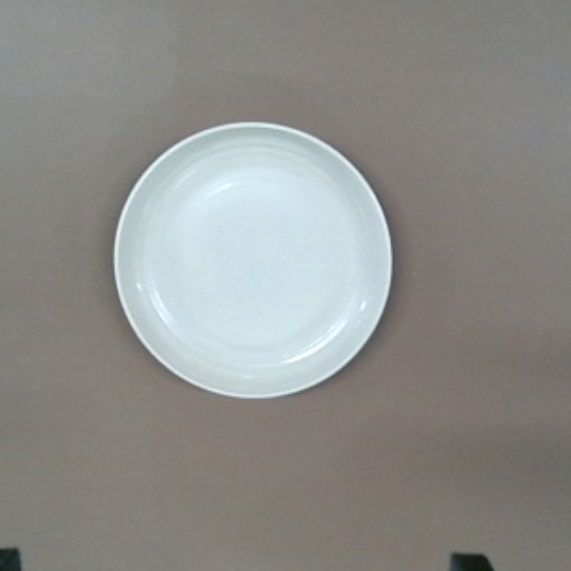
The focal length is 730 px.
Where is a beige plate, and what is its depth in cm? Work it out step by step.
Position in the image: (252, 258)
Opposite edges: (113, 260), (393, 260)
Span in the image = 393 − 113 = 280 px
Actual span ≈ 20.2 cm
Depth = focal length × actual span ÷ span in the image = 730 × 20.2 ÷ 280 = 52.7 cm
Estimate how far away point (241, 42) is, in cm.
51.4
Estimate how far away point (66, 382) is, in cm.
56.8
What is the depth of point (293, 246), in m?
0.536
